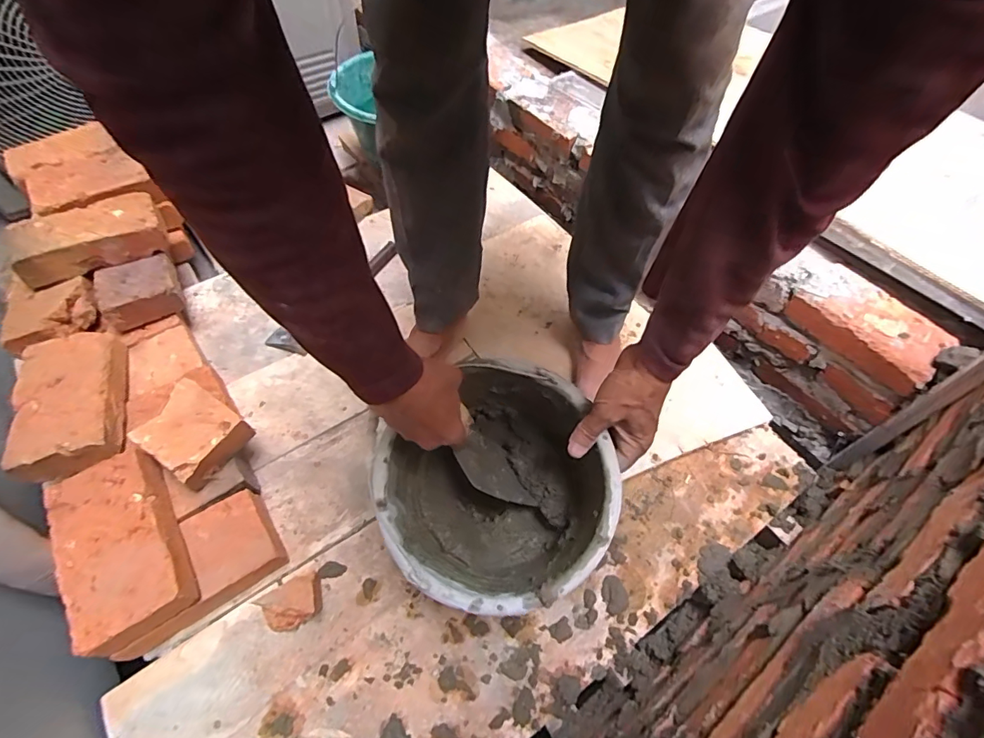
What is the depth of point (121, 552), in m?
0.50
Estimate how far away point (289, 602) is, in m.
0.53
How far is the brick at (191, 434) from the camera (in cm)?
59.0
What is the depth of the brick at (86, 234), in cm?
70.7
